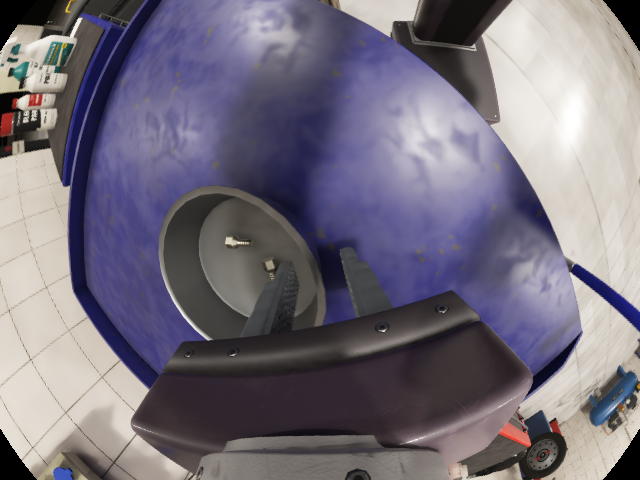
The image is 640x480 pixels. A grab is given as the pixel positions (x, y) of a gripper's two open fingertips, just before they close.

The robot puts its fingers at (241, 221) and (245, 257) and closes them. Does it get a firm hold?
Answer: Yes

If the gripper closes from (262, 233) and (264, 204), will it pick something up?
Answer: No

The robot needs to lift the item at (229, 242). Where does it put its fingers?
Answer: [[243, 225], [244, 255]]

